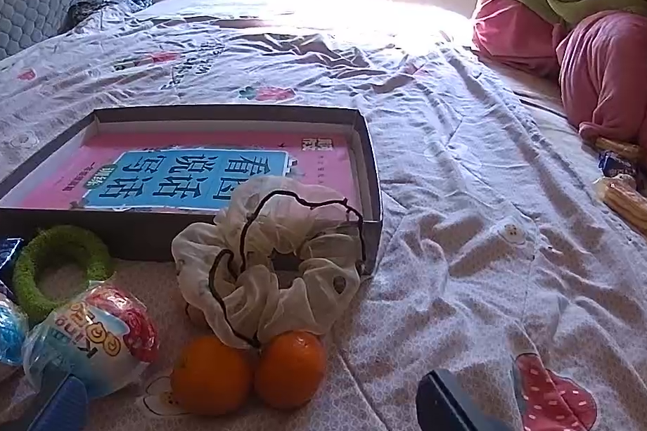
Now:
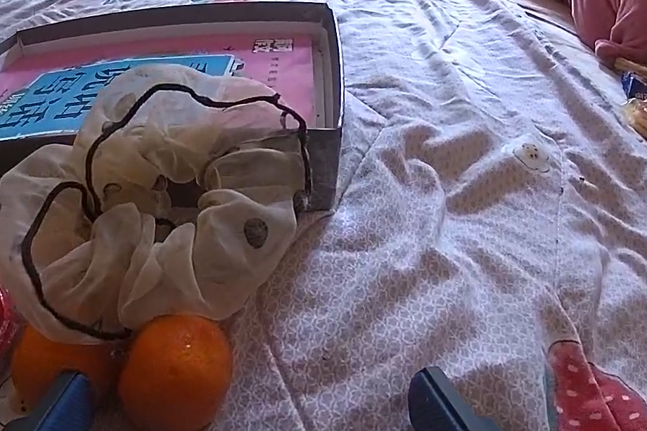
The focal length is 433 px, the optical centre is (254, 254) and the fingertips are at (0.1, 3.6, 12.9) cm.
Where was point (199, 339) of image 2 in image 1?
[310, 346]
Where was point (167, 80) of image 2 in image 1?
[280, 187]
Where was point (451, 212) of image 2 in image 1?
[452, 276]
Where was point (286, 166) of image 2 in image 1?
[351, 245]
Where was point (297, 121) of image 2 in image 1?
[356, 216]
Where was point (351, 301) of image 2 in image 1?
[390, 329]
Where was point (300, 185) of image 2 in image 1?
[359, 257]
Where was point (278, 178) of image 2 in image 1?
[347, 252]
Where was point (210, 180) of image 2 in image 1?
[305, 252]
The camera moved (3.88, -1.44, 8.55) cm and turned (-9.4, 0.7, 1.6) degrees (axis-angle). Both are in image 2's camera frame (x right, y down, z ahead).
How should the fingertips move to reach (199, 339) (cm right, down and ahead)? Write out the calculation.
Same point in image 1: (310, 346)
Lens distortion: small
Without the rotation = (310, 346) rotated by (9.4, -0.7, -1.6) degrees = (305, 272)
Shift in x = 305 − 199 = 106 px
Pixels from centre = 305 − 254 = 51 px
Depth = (focal length × move right − pixels from centre × move ahead) / shift = (433 × 3.88 − 51 × 8.55) / 106 = (1680.04 − 436.05) / 106 = 1243.99 / 106 = 11.7 cm
Right of the camera = (x − centre x) × depth / focal length = (199 − 254) × 11.7 / 433 = -1.5 cm
Down from the camera = (y − centre y) × depth / focal length = (339 − 254) × 11.7 / 433 = 2.3 cm
From the fingertips = (right, down, depth) − fingertips = (-1.5, 2.3, 11.7) − (0.1, 3.6, 12.9) = (-1.6, -1.3, -1.2) cm
Would the fingertips close on that exact spot? maybe
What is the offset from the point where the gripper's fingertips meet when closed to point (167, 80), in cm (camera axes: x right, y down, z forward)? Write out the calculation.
Same point in image 1: (280, 187)
Lens distortion: significant, but it mostly cancels in the depth
Without the rotation = (280, 187) rotated by (9.4, -0.7, -1.6) degrees = (273, 111)
Shift in x = 273 − 167 = 106 px
Pixels from centre = 273 − 254 = 19 px
Depth = (focal length × move right − pixels from centre × move ahead) / shift = (433 × 3.88 − 19 × 8.55) / 106 = (1680.04 − 162.45) / 106 = 1517.59 / 106 = 14.3 cm
Right of the camera ≈ -3.1 cm
Down from the camera ≈ -6.2 cm
From the fingertips = (right, down, depth) − fingertips = (-3.1, -6.2, 14.3) − (0.1, 3.6, 12.9) = (-3.2, -9.8, 1.4) cm
Would the fingertips close on that exact spot? no
